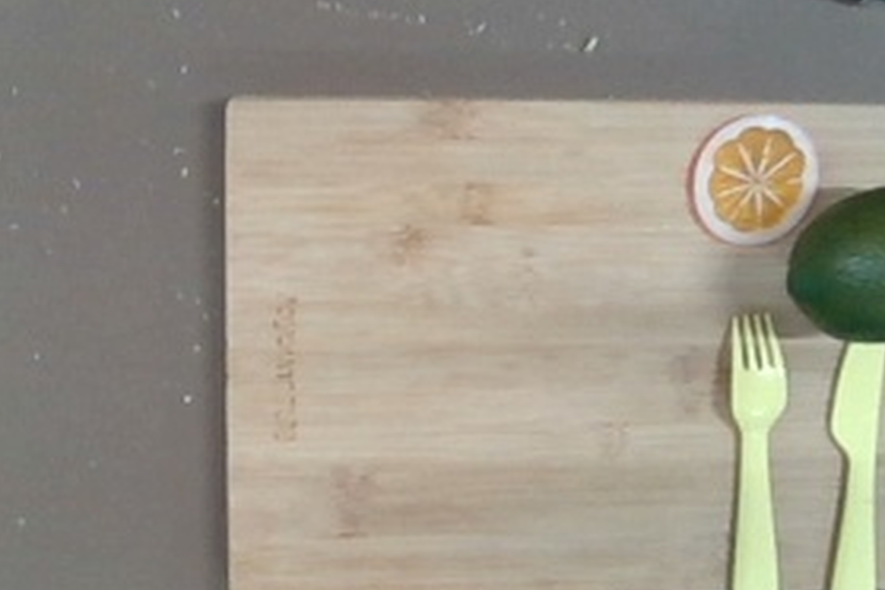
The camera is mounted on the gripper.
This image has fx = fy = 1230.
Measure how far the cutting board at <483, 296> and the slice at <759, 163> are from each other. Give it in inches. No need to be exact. 5 in
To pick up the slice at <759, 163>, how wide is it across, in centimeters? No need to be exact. 6 cm
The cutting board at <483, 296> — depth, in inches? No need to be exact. 22 in
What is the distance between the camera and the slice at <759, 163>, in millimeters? 537 mm
